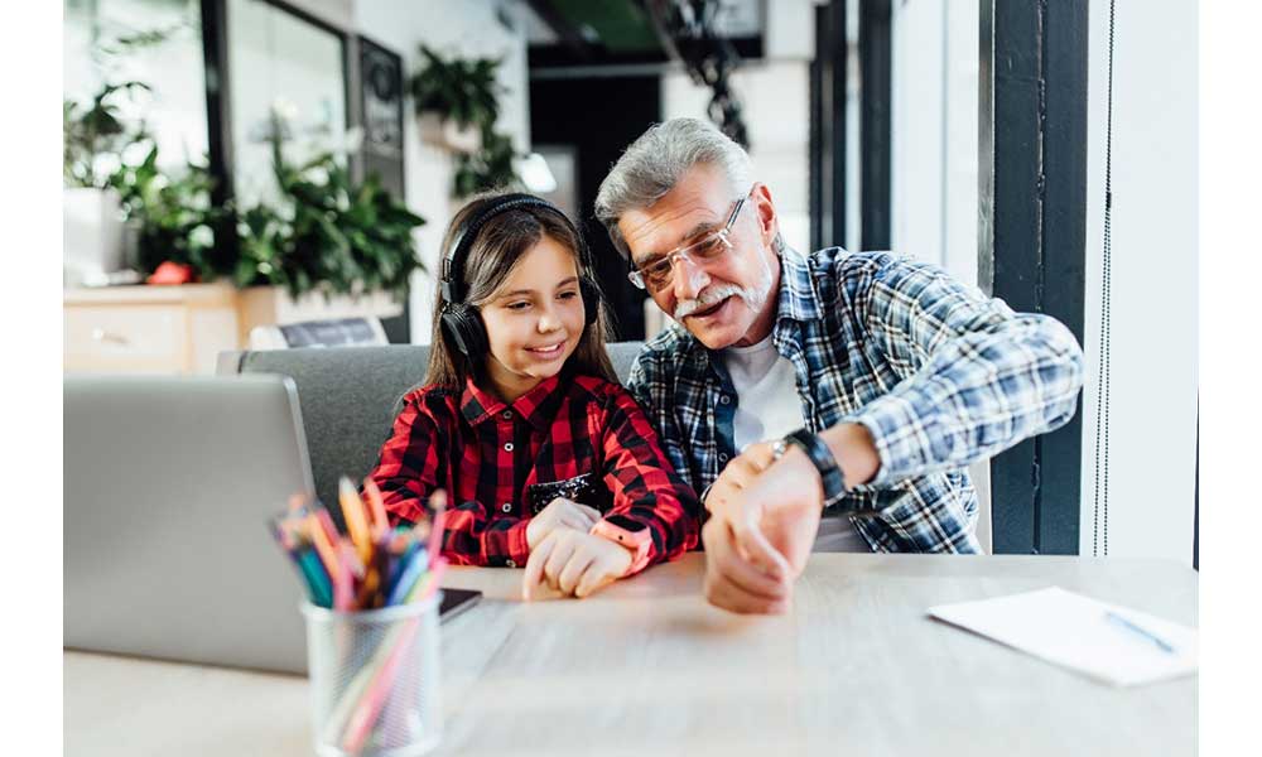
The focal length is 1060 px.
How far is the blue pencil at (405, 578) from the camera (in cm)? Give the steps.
Edges: (422, 548), (392, 606)
Physical size across the view ~ 4.1 cm
Size in pixels = sqrt((422 - 392)**2 + (606 - 548)**2) = 65 px
Distance = focal length * physical size / size in pixels = 1060 * 4.1 / 65 = 66.9 cm
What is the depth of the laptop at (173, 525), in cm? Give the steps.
Edges: (188, 376), (188, 662)
Physical size across the view ~ 21.9 cm
Size in pixels = 662 - 376 = 286 px
Distance = focal length * physical size / size in pixels = 1060 * 21.9 / 286 = 81.2 cm
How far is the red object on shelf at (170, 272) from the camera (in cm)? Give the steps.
Edges: (146, 279), (193, 279)
Physical size across the view ~ 17.7 cm
Size in pixels = 193 - 146 = 47 px
Distance = focal length * physical size / size in pixels = 1060 * 17.7 / 47 = 399.2 cm
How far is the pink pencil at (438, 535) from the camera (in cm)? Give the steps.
Edges: (439, 490), (435, 570)
Physical size across the view ~ 5.1 cm
Size in pixels = sqrt((439 - 435)**2 + (570 - 490)**2) = 80 px
Distance = focal length * physical size / size in pixels = 1060 * 5.1 / 80 = 67.6 cm
